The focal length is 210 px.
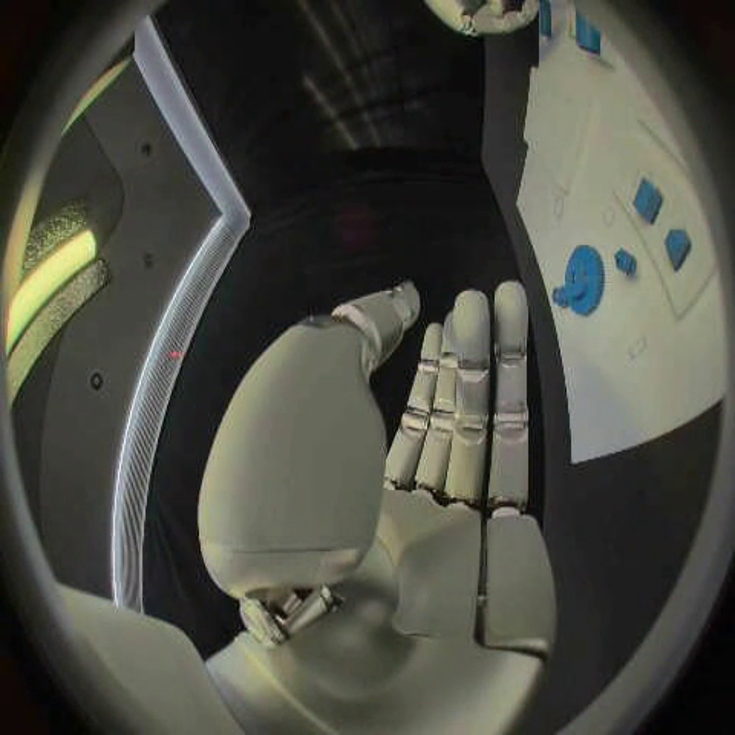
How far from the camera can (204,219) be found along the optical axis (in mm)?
1164

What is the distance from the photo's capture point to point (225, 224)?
1300mm

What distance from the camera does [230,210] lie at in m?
1.340

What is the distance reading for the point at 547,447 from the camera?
239 millimetres
